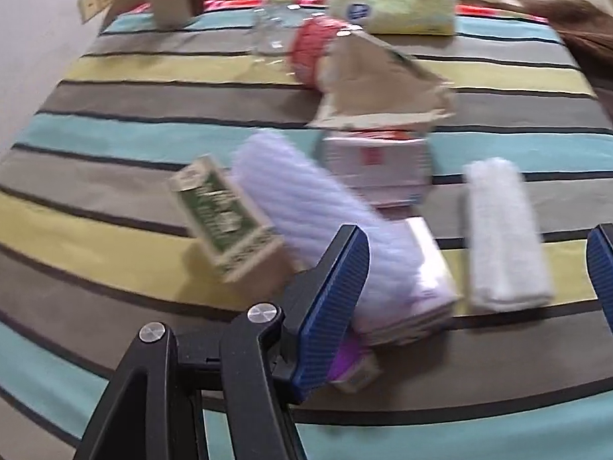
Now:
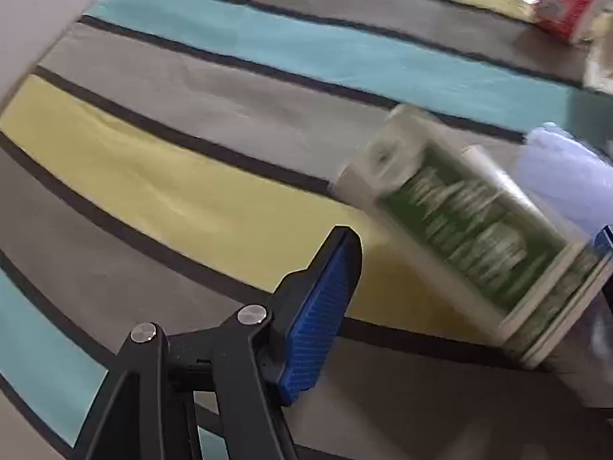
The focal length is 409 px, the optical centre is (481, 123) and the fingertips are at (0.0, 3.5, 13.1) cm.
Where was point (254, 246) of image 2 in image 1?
[124, 267]
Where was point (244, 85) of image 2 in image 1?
[112, 173]
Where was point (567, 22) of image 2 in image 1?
[311, 80]
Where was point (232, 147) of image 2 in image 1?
[107, 212]
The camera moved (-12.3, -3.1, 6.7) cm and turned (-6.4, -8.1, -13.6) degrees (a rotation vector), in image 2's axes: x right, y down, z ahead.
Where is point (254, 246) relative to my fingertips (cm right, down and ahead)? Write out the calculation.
Match in image 1: (124, 267)
Lens distortion: too large to triangulate
Depth by eye: about 13.0 cm
Right of the camera: about -8.4 cm
Down from the camera: about 4.5 cm
From the fingertips = (right, down, depth) - fingertips = (-8.4, 4.5, 13.0) - (0.0, 3.5, 13.1) = (-8.4, 1.0, -0.1) cm
Is that point where the fingertips would close? no
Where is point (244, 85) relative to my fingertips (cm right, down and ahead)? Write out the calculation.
Match in image 1: (112, 173)
Lens distortion: too large to triangulate
Depth by eye: about 17.4 cm
Right of the camera: about -11.5 cm
Down from the camera: about -1.8 cm
From the fingertips = (right, down, depth) - fingertips = (-11.5, -1.8, 17.4) - (0.0, 3.5, 13.1) = (-11.5, -5.3, 4.3) cm
Is that point where the fingertips would close? no
